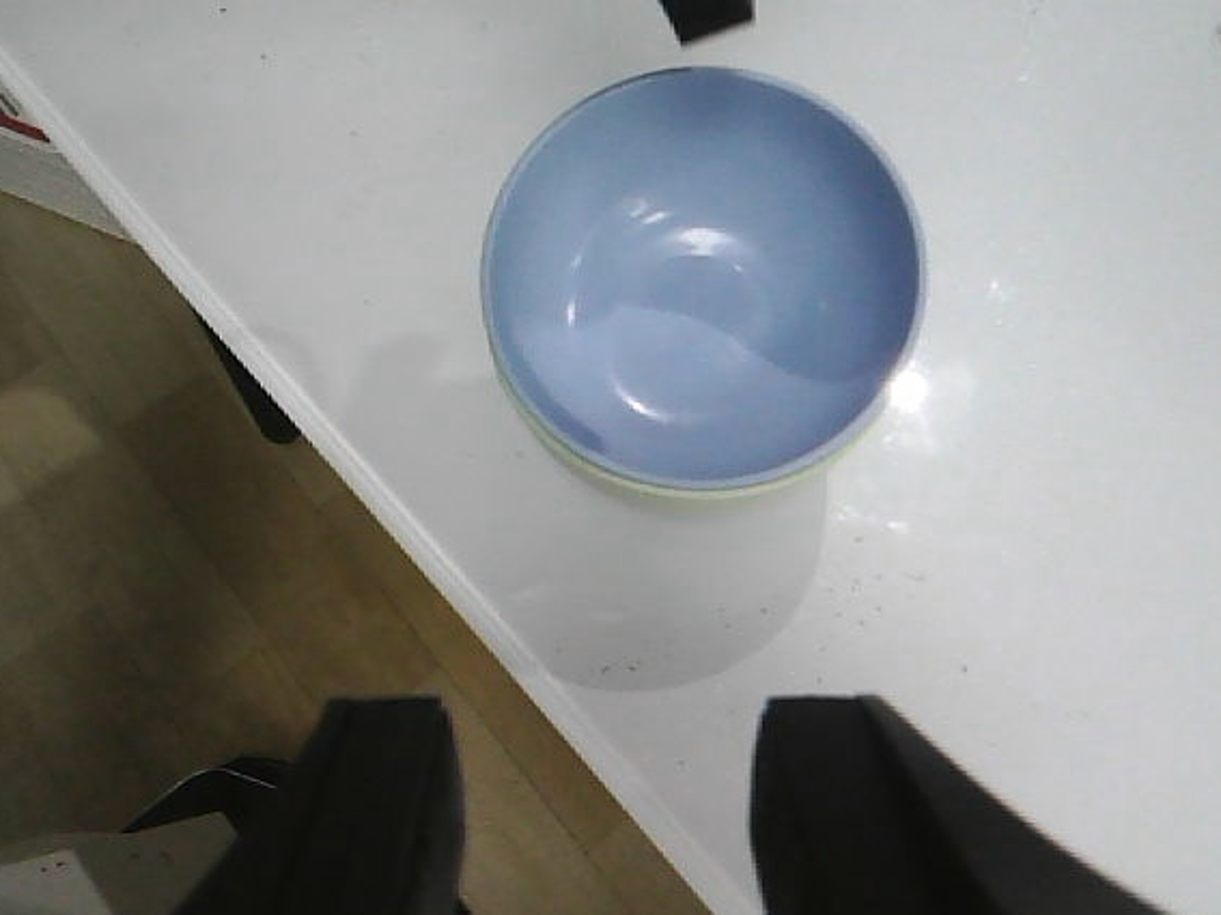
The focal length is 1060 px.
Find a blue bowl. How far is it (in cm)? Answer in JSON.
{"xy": [705, 270], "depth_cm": 38.0}
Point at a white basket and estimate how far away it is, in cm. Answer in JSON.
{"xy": [7, 156], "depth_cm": 134.5}
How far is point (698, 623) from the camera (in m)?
0.355
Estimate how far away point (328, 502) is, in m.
1.256
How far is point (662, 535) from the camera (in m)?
0.369
